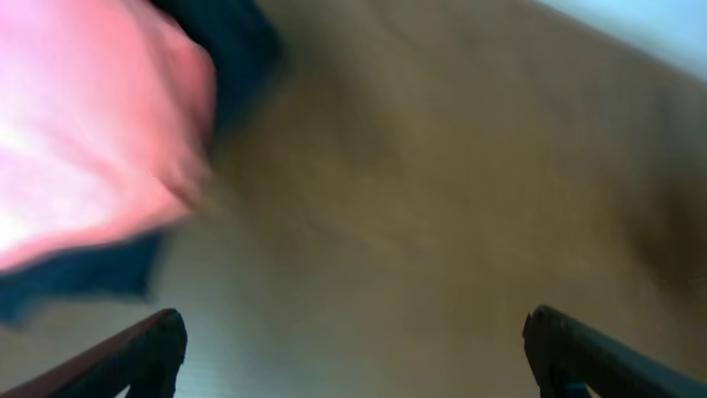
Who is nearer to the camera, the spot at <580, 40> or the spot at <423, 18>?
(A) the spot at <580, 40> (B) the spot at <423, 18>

(B) the spot at <423, 18>

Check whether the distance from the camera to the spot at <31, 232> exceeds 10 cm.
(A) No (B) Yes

(B) Yes

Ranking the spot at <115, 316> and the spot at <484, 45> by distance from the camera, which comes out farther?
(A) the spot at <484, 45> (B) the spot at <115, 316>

(A) the spot at <484, 45>

